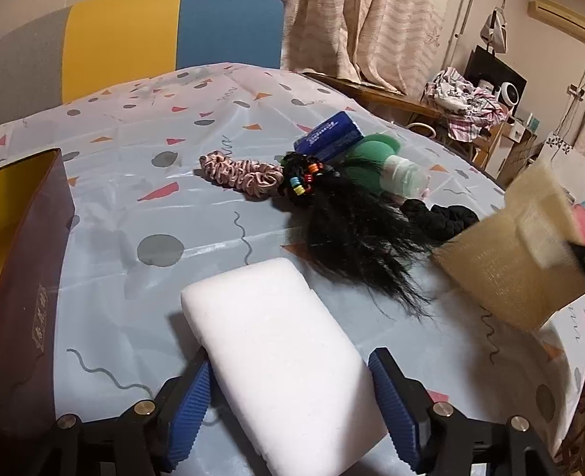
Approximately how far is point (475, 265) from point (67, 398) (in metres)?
0.25

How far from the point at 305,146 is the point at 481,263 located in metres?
0.20

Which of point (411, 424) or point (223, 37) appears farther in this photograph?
point (223, 37)

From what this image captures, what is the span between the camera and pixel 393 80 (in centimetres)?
118.1

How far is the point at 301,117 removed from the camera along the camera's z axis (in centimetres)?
42.9

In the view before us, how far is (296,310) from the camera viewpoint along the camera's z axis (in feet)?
0.38

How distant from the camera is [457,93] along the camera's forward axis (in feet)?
4.19

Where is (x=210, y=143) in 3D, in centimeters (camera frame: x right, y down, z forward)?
(-9.6, -11.3, 31.3)

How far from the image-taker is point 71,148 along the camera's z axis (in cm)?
28.0

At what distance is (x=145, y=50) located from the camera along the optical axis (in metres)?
0.65

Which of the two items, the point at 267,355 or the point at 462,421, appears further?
the point at 267,355

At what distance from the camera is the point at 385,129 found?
16.89 inches

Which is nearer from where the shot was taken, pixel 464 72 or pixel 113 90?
pixel 113 90

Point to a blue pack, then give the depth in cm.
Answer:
[330, 134], 27.8 cm

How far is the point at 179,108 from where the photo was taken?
0.46 m

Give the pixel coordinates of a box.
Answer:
[22,248]

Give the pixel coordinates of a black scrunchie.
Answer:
(443, 220)

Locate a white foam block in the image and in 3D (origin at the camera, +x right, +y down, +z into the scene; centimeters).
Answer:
[281, 373], at (-0.4, 4.9, 9.6)

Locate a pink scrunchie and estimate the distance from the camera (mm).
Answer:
(242, 174), 241 mm

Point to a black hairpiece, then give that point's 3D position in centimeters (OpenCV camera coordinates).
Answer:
[355, 234], at (3.9, -0.3, 17.4)

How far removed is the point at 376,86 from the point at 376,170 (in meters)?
1.00

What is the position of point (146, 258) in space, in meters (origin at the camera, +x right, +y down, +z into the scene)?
(-0.088, 0.010, 0.157)

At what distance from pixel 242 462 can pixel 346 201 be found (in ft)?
0.55
